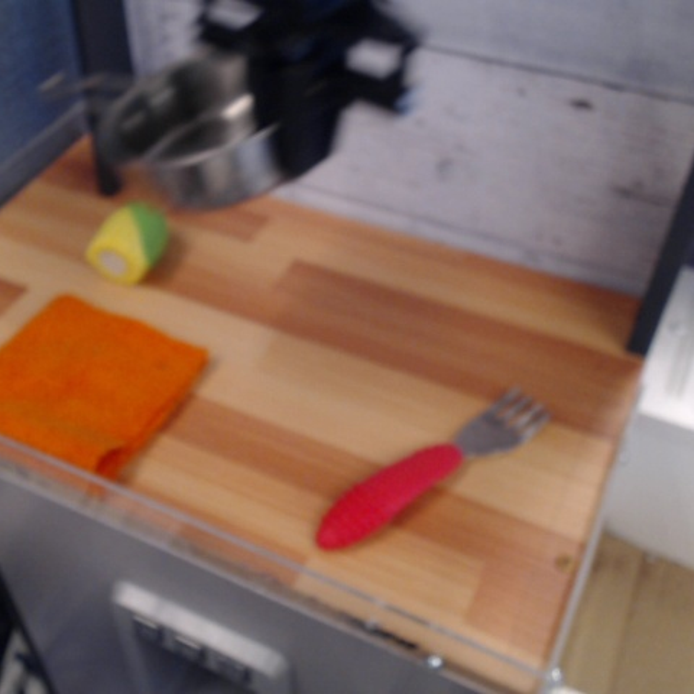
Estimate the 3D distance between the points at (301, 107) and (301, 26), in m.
0.030
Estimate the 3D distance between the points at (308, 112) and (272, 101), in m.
0.023
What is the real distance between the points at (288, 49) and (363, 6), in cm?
3.3
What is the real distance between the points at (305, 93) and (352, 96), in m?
0.017
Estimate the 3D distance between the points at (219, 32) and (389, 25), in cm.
7.7
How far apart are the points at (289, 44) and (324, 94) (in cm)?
2.8
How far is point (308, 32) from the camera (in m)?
0.313
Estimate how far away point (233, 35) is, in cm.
34.7
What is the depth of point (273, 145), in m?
0.362
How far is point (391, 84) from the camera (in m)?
0.313
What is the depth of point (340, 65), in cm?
32.6
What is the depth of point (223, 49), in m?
0.355
